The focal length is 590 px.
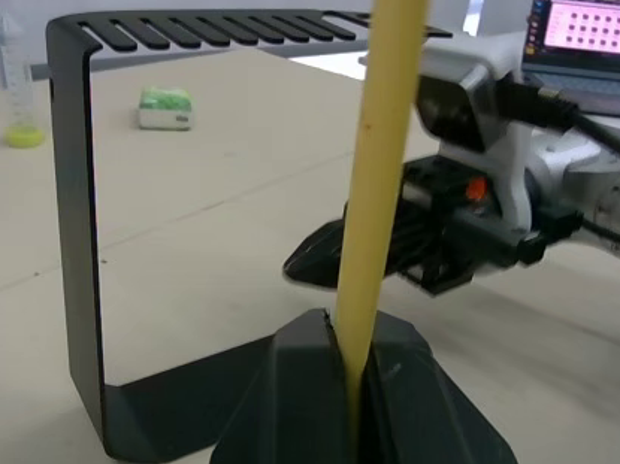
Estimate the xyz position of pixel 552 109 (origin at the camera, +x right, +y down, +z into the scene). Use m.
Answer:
(0.101, -0.051, 0.253)

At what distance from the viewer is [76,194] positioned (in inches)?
7.32

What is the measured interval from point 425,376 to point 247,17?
0.181 metres

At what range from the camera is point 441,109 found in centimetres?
27.4

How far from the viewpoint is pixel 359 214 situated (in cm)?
6.8

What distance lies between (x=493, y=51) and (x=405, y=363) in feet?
0.715

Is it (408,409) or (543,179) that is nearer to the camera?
(408,409)

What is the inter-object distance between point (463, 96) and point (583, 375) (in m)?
0.176

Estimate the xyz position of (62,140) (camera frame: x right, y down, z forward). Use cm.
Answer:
(-8.0, -2.9, 18.8)

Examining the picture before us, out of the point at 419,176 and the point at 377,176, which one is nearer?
the point at 377,176

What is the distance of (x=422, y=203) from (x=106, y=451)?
0.184 m

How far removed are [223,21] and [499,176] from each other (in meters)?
0.153

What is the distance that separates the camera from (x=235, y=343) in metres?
0.319

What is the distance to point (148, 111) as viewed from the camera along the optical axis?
1.968 feet

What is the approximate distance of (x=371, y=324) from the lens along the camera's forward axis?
0.244ft

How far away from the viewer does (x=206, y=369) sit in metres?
0.295

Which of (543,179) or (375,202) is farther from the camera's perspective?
(543,179)

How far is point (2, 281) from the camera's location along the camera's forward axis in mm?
350

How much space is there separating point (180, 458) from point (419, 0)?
0.229m

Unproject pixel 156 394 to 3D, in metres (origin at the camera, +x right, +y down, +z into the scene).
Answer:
(-0.074, 0.077, 0.274)

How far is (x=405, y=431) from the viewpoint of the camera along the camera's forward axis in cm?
6.3

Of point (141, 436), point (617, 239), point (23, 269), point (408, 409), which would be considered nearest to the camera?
point (408, 409)

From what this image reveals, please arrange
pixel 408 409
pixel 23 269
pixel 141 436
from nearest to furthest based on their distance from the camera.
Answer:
1. pixel 408 409
2. pixel 141 436
3. pixel 23 269
